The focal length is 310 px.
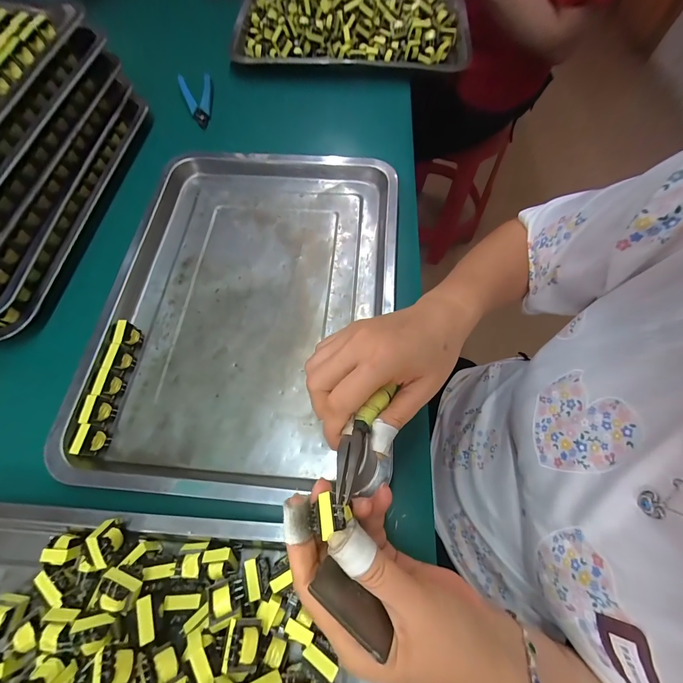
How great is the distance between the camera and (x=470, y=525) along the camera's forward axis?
330 mm

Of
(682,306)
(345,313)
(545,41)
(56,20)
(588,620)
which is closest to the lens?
(682,306)

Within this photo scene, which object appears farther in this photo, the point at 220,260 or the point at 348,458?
the point at 220,260

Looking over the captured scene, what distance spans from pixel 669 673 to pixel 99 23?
1.370 meters

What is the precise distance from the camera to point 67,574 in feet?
0.741

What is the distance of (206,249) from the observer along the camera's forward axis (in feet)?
1.209

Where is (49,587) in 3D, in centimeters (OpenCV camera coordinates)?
(-20.6, 17.3, 22.1)

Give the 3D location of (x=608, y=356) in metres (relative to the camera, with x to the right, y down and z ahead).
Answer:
(0.190, 0.010, 0.223)

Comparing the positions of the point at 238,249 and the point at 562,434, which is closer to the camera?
the point at 562,434

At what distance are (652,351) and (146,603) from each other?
35.8 centimetres

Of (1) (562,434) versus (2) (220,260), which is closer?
(1) (562,434)

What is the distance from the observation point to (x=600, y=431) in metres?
0.218

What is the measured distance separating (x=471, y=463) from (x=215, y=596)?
10.64 inches

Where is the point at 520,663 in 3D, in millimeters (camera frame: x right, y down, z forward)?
(101, 181, 177)

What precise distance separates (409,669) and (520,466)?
0.189 metres

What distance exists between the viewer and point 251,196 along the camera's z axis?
40.0 centimetres

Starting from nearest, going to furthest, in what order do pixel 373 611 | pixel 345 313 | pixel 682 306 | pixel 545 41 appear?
pixel 373 611
pixel 682 306
pixel 345 313
pixel 545 41

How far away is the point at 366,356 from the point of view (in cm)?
20.5

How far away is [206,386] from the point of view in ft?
0.983

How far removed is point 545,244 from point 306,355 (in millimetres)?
249

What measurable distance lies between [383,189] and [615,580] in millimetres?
407

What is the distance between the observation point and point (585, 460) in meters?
0.225

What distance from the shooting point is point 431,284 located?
1.395 m
